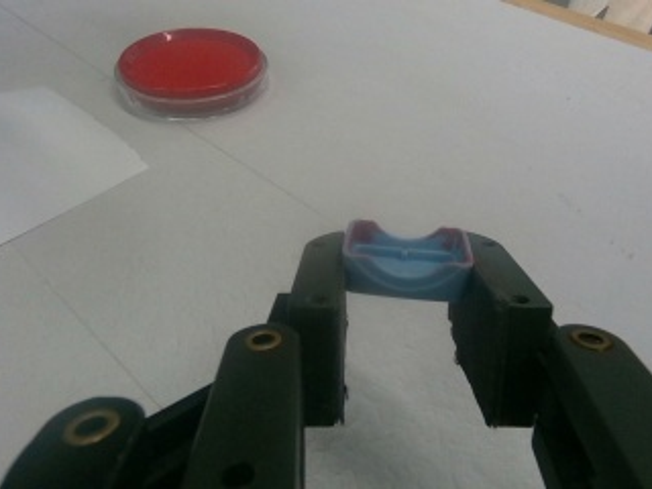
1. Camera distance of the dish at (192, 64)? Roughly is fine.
25 centimeters
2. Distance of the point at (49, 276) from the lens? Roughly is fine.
16 centimeters
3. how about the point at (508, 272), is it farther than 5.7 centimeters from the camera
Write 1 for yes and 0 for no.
1
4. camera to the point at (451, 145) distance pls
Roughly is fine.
22 centimeters
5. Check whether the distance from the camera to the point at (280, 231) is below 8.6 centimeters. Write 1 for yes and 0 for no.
0
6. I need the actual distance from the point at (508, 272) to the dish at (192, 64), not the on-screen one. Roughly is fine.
22 centimeters
